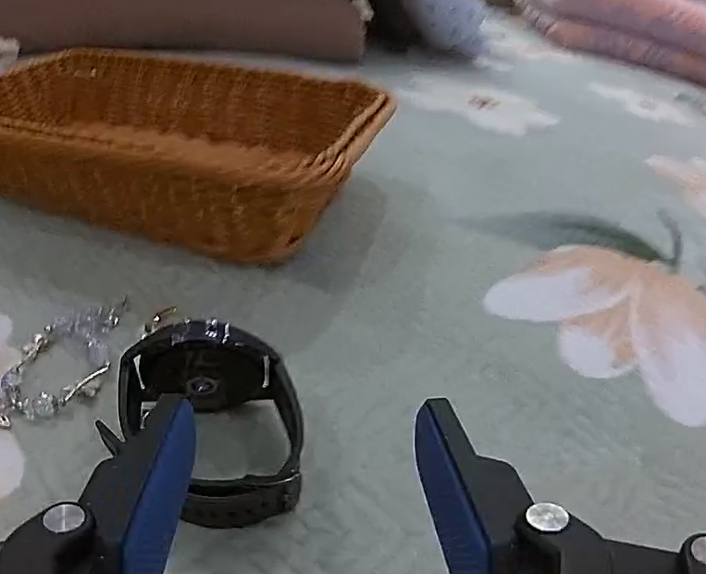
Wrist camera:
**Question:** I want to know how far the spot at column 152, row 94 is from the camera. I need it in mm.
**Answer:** 408

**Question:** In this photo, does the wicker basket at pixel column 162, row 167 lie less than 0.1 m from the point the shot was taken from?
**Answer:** no

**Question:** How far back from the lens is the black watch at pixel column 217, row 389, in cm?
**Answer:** 19.4

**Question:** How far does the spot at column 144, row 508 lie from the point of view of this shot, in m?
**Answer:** 0.079

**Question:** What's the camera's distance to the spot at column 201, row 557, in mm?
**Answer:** 157

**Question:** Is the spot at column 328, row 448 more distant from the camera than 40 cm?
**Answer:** no

